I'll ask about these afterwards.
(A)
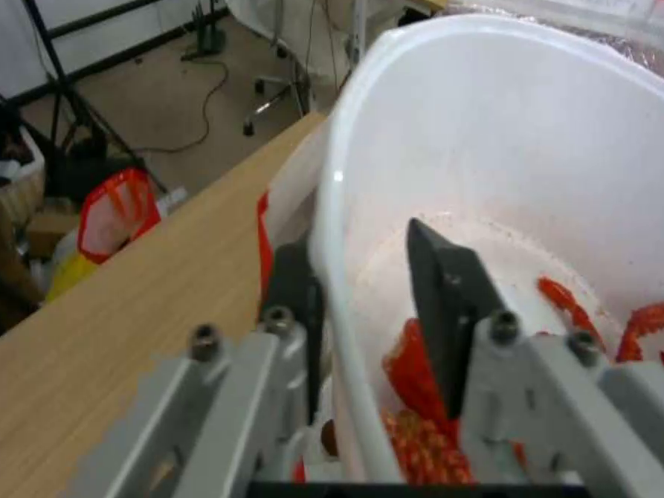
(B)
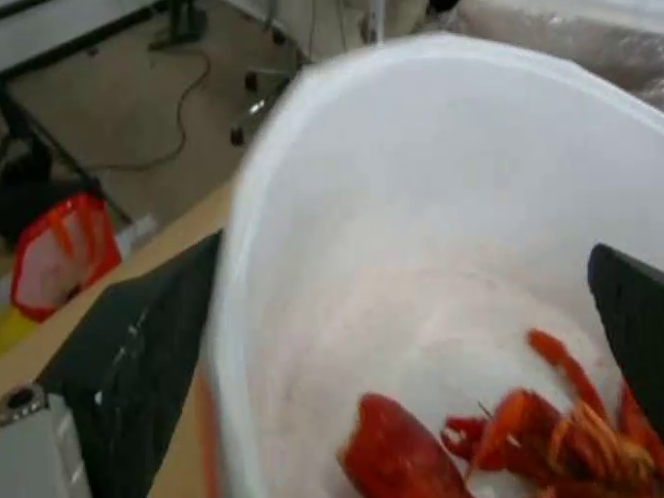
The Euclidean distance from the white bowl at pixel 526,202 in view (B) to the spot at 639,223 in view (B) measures 4.9 cm.
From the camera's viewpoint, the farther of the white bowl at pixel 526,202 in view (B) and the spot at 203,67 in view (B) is the spot at 203,67 in view (B).
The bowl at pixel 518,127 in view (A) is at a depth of 19.2 cm.
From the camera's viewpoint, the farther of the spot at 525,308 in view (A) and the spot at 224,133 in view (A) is the spot at 224,133 in view (A).
